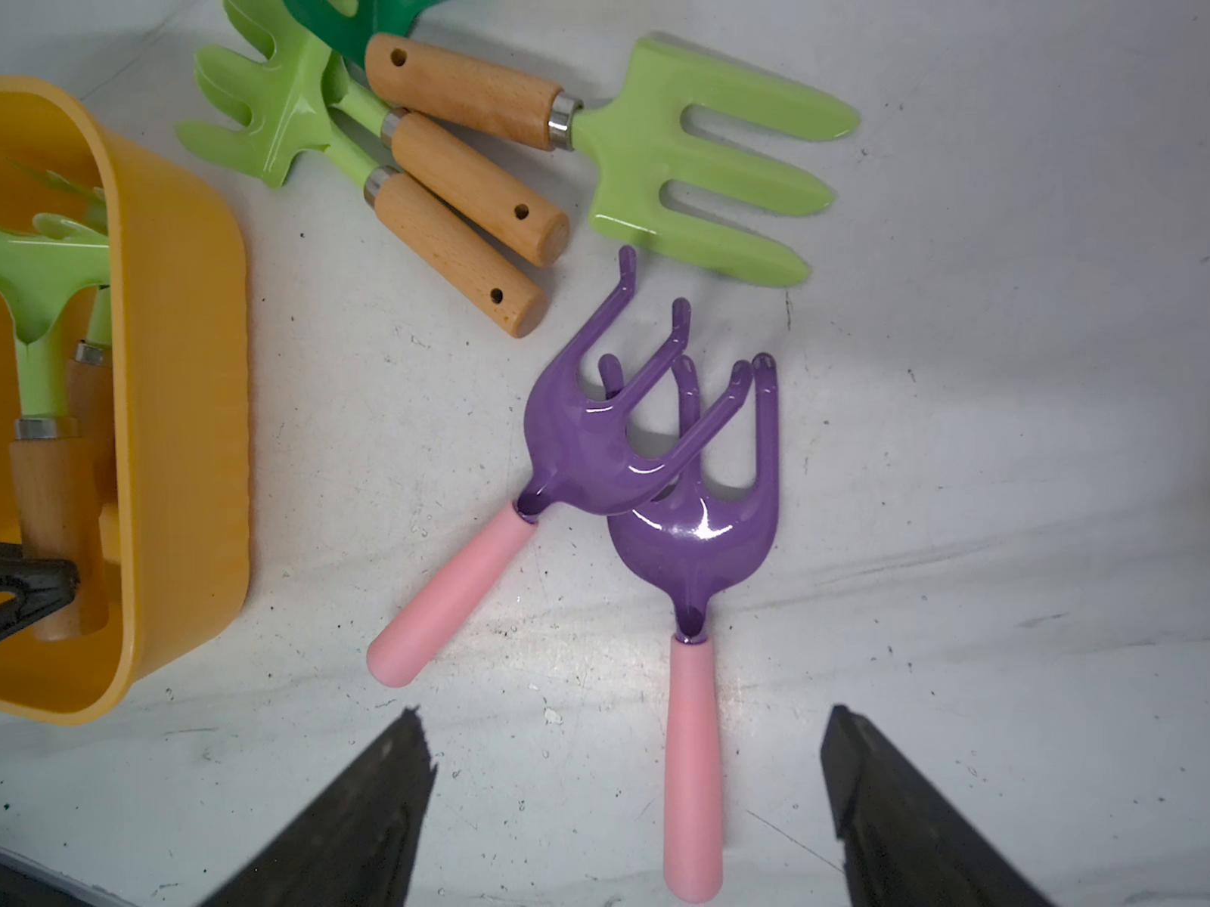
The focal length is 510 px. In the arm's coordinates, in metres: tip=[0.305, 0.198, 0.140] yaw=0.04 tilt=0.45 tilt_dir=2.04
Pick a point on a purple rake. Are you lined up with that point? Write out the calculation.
Purple rake: pixel (693, 535)
Spot straight below the gripper: (689, 571)
Gap right in the image ≈ 0.002 m
Gap up in the image ≈ 0.014 m
Image right, in the arm's axes = (cos(yaw), sin(yaw)) = (cos(0.04), sin(0.04)) = (0.999, 0.040)
Image up, in the arm's axes = (-sin(yaw), cos(yaw)) = (-0.040, 0.999)
Move = gap right × image right + gap up × image up = 0.002 × (0.999, 0.040) + 0.014 × (-0.040, 0.999) = (0.001, 0.014) m
Goal = tip + move = (0.305, 0.198) + (0.001, 0.014) = (0.306, 0.212) m
Length of the move = √(0.001² + 0.014²) = 0.014 m
Lined up (within 0.02 m)? 0.014 < 0.02, so yes
